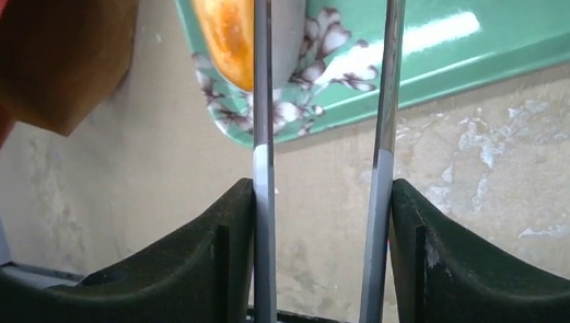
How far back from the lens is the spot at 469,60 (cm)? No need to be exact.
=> Looks like 23 centimetres.
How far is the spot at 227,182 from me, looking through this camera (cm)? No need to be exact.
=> 38 centimetres.
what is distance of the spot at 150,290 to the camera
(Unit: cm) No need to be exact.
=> Maybe 6 centimetres.
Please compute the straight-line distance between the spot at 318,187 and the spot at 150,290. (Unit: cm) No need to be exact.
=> Straight line: 26 centimetres.
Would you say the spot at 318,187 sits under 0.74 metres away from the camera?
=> Yep.
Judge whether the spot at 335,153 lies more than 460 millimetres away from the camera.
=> Nope.
